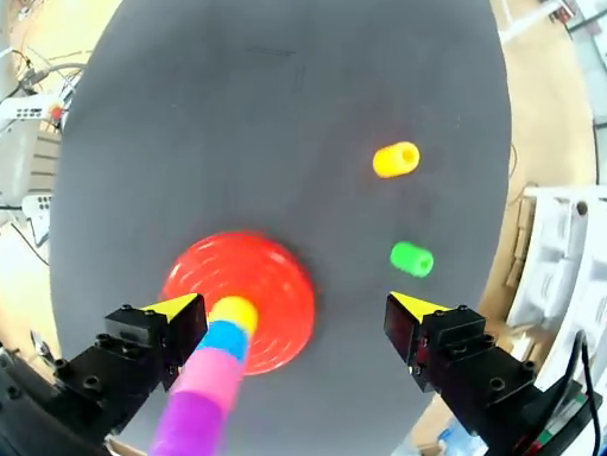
> Please determine how far apart the spot at pixel column 132, row 168 and the green cylinder located at column 412, row 258 are. I need it in centimetres. Use a full sentence.
Going straight from the spot at pixel column 132, row 168 to the green cylinder located at column 412, row 258 covers 33.1 centimetres.
> So is the spot at pixel column 367, row 333 further from the camera than 10 centimetres, would you say?
Yes.
> Which has the larger depth value, the spot at pixel column 506, row 240 or the green cylinder located at column 412, row 258? Use a full sentence.
Out of the spot at pixel column 506, row 240 and the green cylinder located at column 412, row 258, the one further from the camera is the spot at pixel column 506, row 240.
> What's the camera's distance to the spot at pixel column 290, row 74 (centimetres)? Use a full sentence.
The photo places the spot at pixel column 290, row 74 at a depth of 24.2 centimetres.
> does the camera sit more than 40 centimetres from the spot at pixel column 277, row 150
No.
> how far away is the spot at pixel column 132, row 168 from the camera in this shot
I need it in centimetres. Use a full sentence.
The depth of the spot at pixel column 132, row 168 is 24.5 centimetres.
